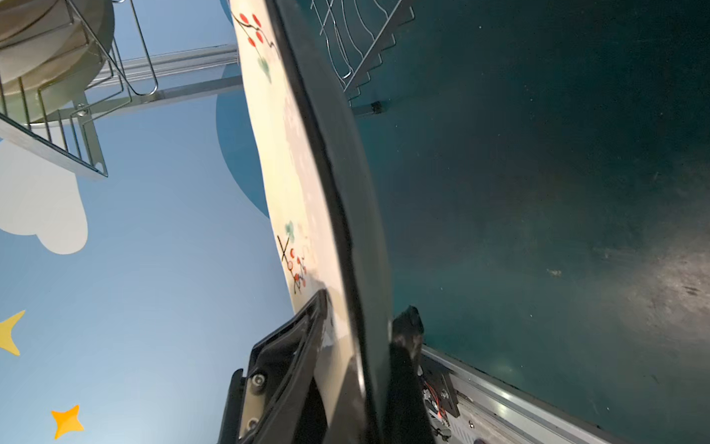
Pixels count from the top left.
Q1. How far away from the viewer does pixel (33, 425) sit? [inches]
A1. 28 in

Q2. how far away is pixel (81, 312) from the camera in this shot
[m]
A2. 0.74 m

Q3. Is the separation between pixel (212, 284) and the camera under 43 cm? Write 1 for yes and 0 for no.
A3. 0

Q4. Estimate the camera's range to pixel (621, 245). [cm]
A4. 22 cm

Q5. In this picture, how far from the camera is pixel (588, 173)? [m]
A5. 0.22 m

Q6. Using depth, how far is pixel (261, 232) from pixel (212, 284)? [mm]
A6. 155 mm

